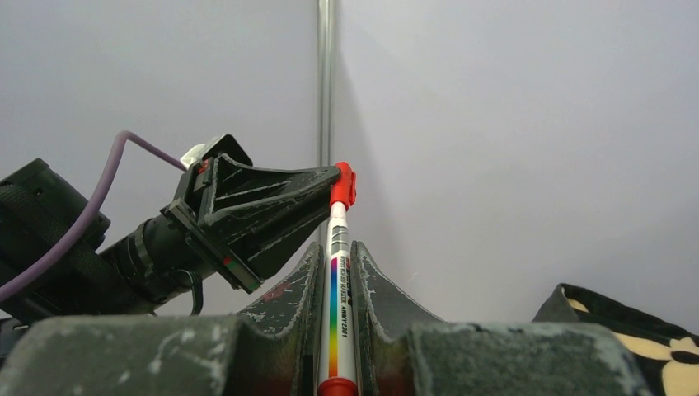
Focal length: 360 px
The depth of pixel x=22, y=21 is 510 mm.
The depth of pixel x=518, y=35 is 666 mm.
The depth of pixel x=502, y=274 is 710 mm.
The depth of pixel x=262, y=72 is 811 mm.
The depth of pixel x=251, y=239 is 222 mm.
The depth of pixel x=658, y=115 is 552 mm.
